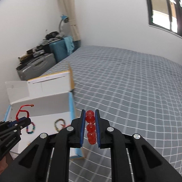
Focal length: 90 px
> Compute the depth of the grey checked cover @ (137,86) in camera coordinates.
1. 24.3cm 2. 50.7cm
2.
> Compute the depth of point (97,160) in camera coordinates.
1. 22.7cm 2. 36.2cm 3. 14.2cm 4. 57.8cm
1.
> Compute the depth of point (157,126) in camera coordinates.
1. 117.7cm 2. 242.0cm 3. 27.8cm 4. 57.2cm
3.
